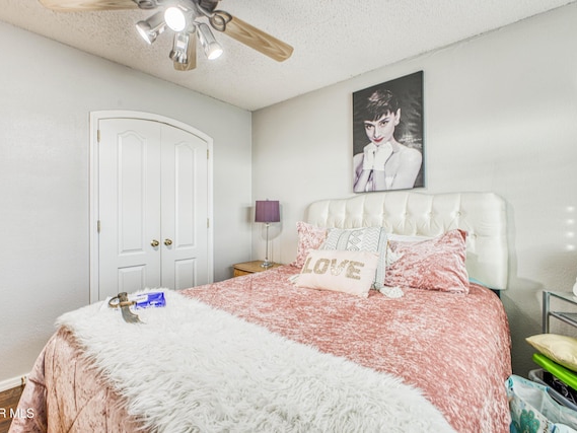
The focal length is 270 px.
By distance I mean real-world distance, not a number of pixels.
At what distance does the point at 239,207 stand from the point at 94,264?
1.69 meters

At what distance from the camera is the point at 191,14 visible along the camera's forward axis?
140 cm

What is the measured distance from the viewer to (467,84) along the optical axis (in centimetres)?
209

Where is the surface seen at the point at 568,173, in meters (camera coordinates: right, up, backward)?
(1.78, 0.27, -1.73)

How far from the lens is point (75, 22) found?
6.38ft

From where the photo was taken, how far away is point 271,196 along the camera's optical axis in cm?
347

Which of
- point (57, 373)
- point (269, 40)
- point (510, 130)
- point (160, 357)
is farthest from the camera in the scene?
point (510, 130)

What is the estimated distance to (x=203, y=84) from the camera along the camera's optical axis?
2899 mm

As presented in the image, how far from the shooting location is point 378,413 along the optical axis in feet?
2.02

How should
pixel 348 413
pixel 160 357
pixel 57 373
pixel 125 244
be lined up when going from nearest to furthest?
pixel 348 413 → pixel 160 357 → pixel 57 373 → pixel 125 244

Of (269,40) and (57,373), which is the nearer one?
(57,373)

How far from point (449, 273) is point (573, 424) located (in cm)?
78

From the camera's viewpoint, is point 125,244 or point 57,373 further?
point 125,244

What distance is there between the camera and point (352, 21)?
75.6 inches

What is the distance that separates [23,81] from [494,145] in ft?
11.5

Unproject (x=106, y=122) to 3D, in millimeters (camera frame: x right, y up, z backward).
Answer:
(-1615, 838, -2411)

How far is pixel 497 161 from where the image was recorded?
1970 mm

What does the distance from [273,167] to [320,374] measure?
2.90 metres

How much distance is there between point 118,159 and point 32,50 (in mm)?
937

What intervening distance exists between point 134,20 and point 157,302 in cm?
197

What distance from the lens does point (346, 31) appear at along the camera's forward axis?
79.8 inches

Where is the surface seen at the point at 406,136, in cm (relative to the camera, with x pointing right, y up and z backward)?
(101, 69, -233)

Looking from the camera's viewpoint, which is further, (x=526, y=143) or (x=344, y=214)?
(x=344, y=214)
